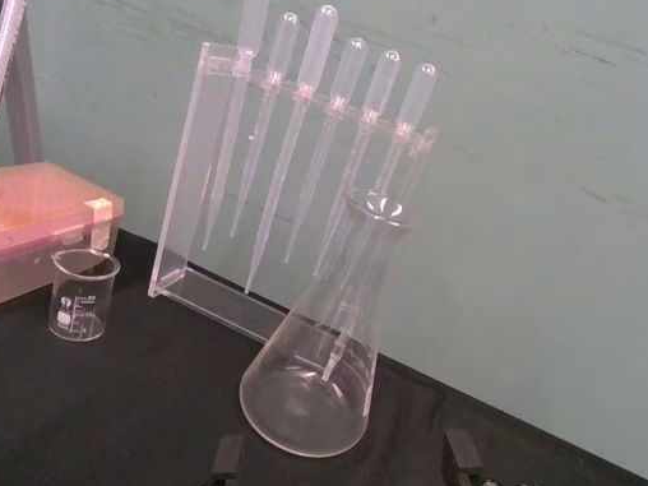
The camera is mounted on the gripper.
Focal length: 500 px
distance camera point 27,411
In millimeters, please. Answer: Approximately 258 millimeters.
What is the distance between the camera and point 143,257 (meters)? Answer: Maybe 0.435 meters.
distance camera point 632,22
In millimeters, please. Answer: About 524 millimeters.
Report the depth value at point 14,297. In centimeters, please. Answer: Somewhere near 33.4 centimeters.
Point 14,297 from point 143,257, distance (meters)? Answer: I get 0.116 meters.
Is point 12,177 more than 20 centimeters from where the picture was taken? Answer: Yep
